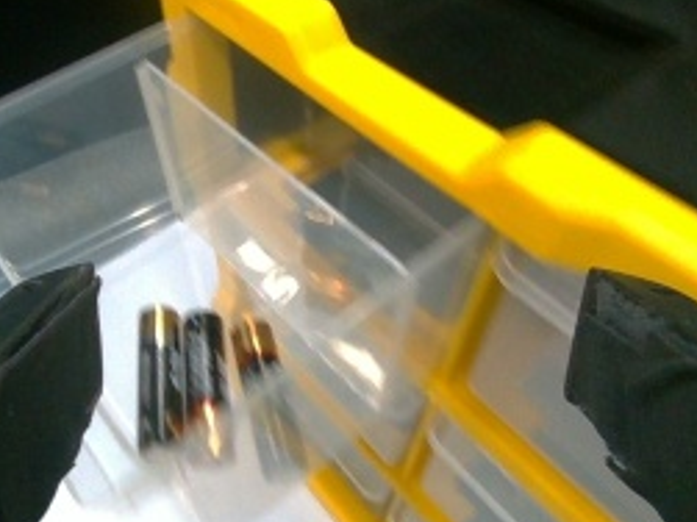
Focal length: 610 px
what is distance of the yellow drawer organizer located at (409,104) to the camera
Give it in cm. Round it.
Depth: 15 cm.
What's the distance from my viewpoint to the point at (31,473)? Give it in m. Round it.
Somewhere near 0.07 m.
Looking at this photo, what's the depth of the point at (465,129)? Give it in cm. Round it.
I'd say 14 cm.
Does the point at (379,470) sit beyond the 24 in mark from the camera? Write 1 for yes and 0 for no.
0
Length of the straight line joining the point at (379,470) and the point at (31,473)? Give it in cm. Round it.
Around 23 cm, point to point.
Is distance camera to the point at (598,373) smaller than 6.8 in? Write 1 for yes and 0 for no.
1
